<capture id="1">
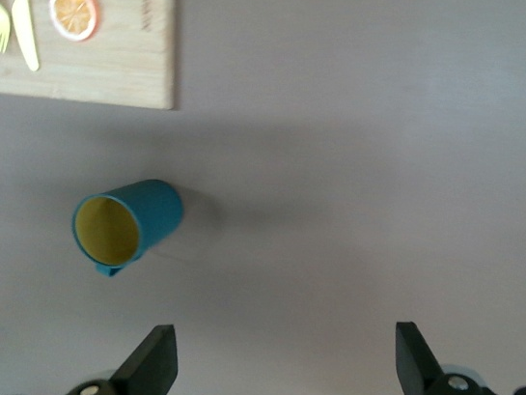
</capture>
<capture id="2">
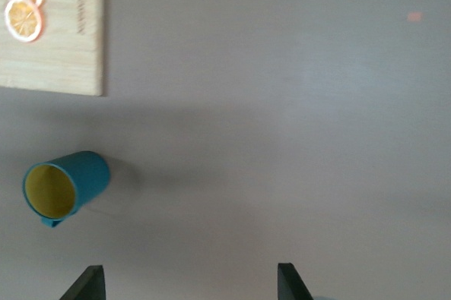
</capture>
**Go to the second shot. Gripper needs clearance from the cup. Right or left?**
right

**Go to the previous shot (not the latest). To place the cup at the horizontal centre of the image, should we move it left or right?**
right

